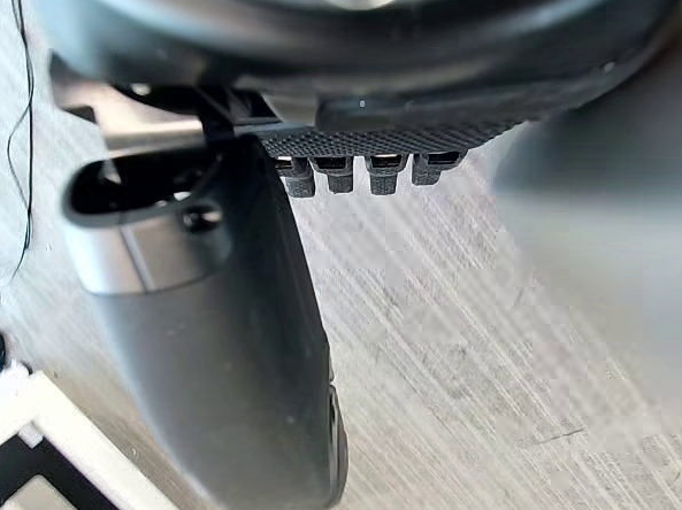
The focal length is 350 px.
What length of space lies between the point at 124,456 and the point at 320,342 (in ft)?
5.141

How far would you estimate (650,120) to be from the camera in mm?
137

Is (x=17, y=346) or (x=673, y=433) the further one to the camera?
(x=17, y=346)

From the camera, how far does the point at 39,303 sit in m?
1.107

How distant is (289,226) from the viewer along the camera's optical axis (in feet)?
0.228

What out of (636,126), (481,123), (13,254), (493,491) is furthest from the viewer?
(13,254)

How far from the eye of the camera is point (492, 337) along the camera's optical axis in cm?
71.3

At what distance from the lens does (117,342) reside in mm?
54

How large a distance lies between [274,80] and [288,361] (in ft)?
0.152

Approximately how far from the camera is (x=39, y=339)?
1171 mm

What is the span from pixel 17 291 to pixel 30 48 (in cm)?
71.8

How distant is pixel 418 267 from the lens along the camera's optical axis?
0.710 m

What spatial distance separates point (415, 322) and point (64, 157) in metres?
0.913

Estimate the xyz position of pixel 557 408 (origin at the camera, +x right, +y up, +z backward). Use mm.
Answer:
(452, -321, -722)

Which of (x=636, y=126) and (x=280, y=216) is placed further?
(x=636, y=126)

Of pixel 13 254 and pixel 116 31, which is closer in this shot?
pixel 116 31

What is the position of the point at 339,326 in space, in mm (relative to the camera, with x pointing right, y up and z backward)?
(-3, -168, -817)

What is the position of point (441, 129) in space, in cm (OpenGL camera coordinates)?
(2.2, 2.7, -7.6)

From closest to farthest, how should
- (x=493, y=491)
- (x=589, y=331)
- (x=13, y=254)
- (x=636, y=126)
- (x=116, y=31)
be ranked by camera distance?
(x=116, y=31), (x=636, y=126), (x=589, y=331), (x=493, y=491), (x=13, y=254)

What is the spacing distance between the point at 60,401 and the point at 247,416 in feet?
5.109

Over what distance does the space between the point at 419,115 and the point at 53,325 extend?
55.62 inches

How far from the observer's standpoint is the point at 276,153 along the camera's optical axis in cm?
9.1

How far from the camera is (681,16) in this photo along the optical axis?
0.198 ft
